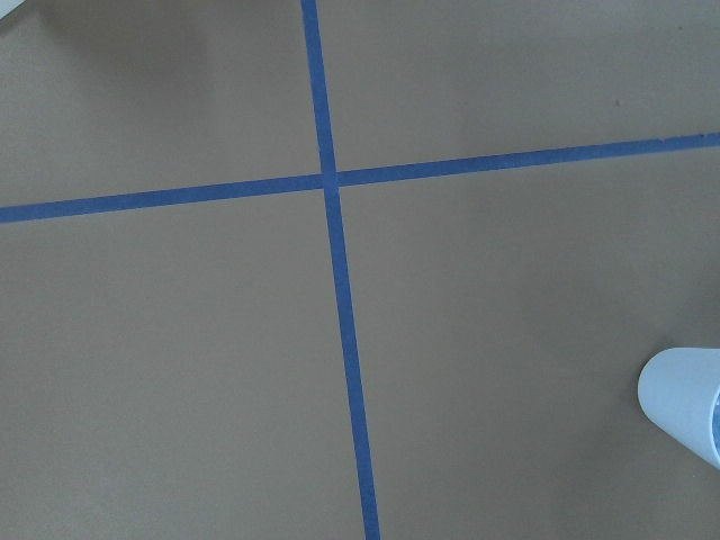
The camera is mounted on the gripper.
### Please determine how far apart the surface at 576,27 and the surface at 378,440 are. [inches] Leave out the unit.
12.3

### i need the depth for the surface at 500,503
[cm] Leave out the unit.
36.0

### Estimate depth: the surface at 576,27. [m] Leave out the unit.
0.360

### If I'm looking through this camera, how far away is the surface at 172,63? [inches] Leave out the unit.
13.3

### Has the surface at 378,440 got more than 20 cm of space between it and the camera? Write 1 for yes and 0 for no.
1

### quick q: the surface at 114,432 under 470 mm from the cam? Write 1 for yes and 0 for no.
1

